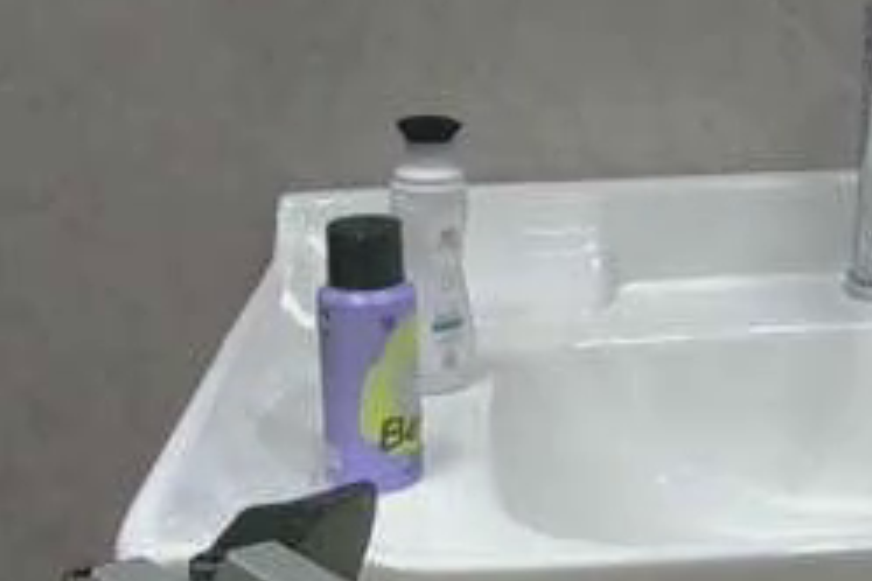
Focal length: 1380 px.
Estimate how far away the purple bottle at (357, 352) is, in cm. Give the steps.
Real size ≈ 4.3 cm
Edge pixels: (319, 354), (417, 350)
Size in the image = √((417 - 319)² + (354 - 350)²) = 98 px
Distance = focal length · real size / size in the image = 1380 · 4.3 / 98 = 60.6 cm
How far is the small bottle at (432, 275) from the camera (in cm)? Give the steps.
Real size ≈ 14.6 cm
Edge pixels: (424, 116), (438, 389)
Size in the image = √((438 - 424)² + (389 - 116)²) = 273 px
Distance = focal length · real size / size in the image = 1380 · 14.6 / 273 = 73.8 cm
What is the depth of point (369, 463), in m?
0.614
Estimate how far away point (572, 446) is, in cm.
78.1
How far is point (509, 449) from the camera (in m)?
0.715
